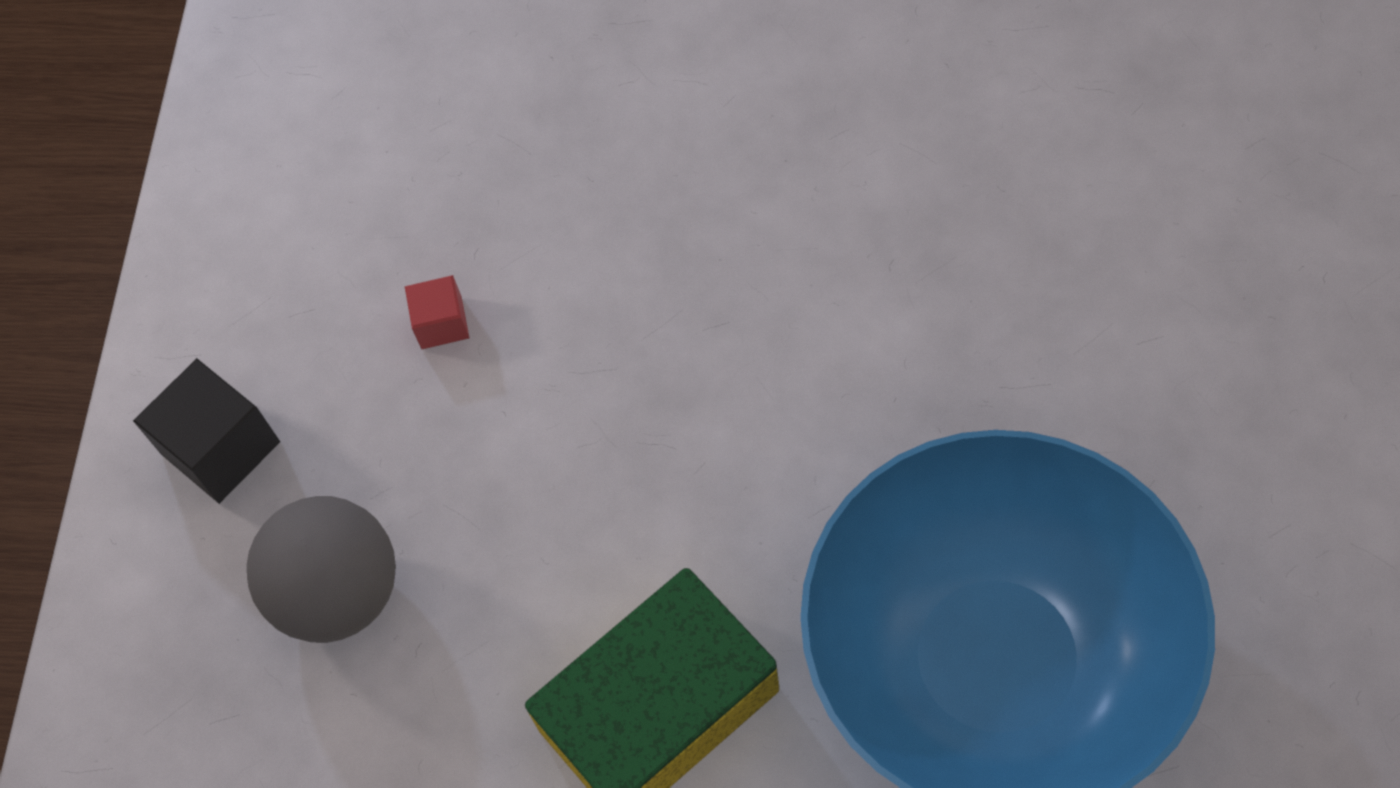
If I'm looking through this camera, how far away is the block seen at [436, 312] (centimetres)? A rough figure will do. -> 90cm
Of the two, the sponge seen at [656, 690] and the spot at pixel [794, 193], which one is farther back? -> the spot at pixel [794, 193]
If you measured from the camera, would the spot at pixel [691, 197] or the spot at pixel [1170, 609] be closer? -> the spot at pixel [1170, 609]
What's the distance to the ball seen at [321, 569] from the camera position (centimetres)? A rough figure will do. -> 81cm
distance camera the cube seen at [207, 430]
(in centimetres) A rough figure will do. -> 87cm
